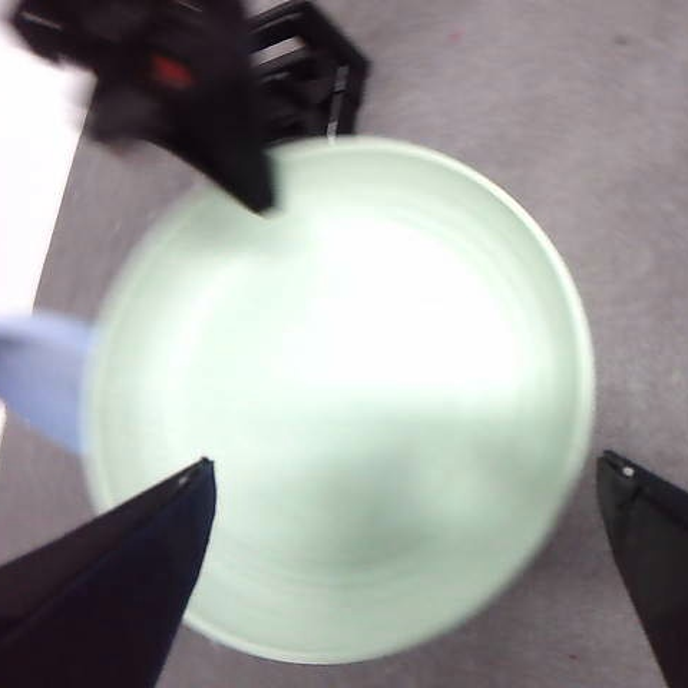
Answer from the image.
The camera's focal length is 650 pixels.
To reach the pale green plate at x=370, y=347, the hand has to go left.
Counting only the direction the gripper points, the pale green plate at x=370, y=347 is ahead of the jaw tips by 13.6 cm.
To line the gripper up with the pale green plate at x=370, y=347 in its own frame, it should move 1.5 cm left and 2.3 cm down.
